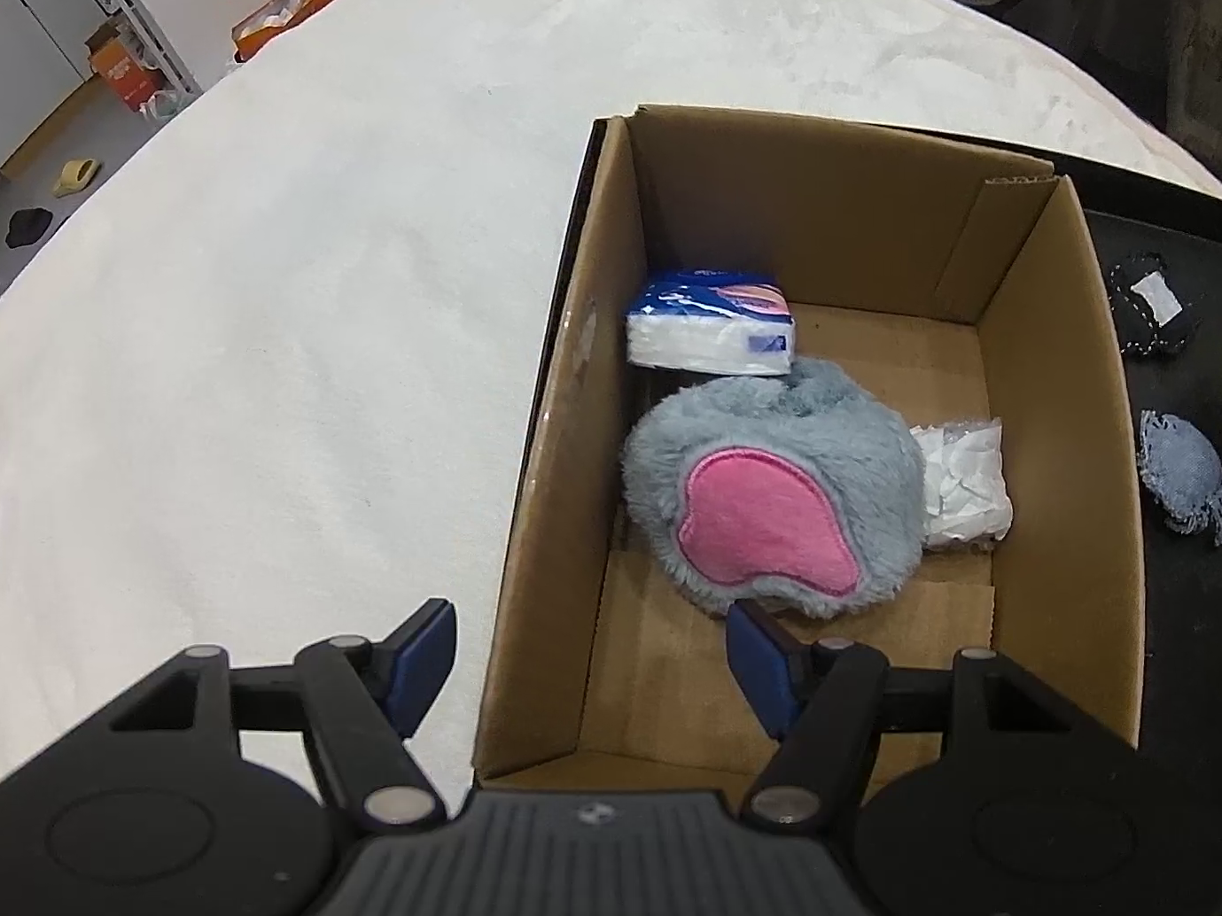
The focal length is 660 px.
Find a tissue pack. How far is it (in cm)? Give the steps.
Pixel: (713, 325)
Edges: (626, 320), (794, 325)
Size in the image = √((794 - 626)² + (325 - 320)²) = 168 px
Physical size ≈ 5.1 cm
Distance from the camera = focal length · physical size / size in the image = 660 · 5.1 / 168 = 20.0 cm
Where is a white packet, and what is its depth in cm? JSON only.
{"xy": [961, 485], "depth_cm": 19.2}
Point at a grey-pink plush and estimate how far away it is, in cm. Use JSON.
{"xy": [770, 496], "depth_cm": 16.5}
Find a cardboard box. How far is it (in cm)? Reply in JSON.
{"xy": [1046, 360], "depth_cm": 17.8}
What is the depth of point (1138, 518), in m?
0.12
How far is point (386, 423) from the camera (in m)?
0.29
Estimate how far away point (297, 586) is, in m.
0.26
